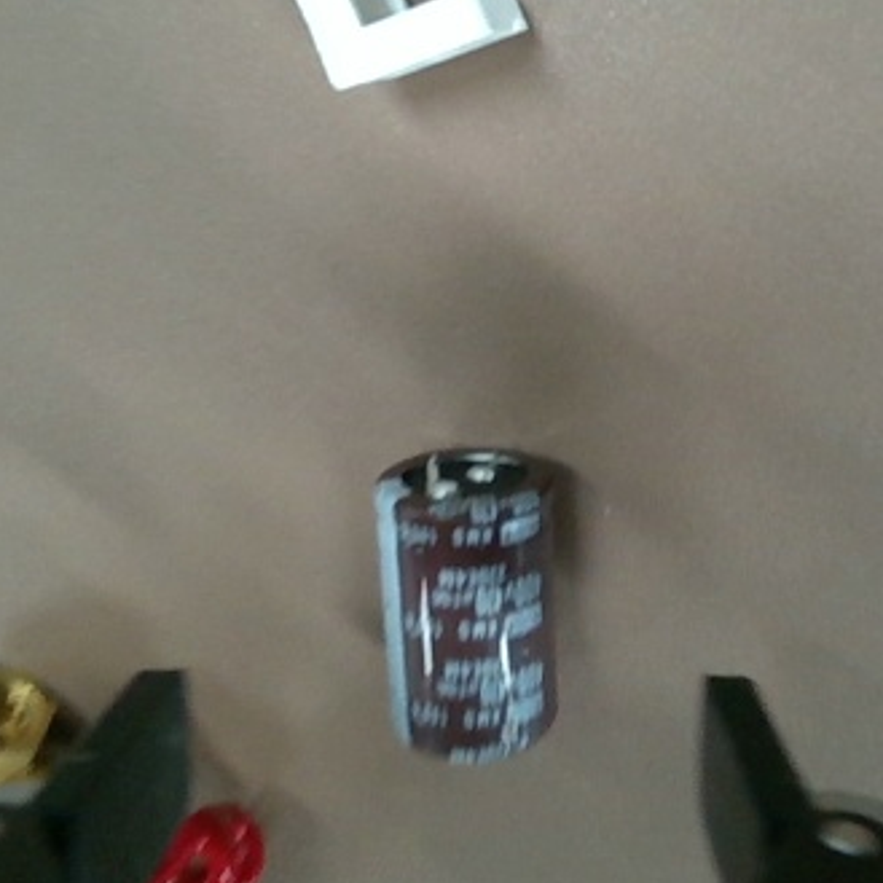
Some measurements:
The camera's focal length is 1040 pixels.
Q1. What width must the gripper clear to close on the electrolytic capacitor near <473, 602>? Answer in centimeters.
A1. approximately 2.8cm

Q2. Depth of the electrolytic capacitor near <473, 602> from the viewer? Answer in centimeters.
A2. approximately 16.8cm

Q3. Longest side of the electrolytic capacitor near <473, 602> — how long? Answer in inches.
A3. approximately 2.1in

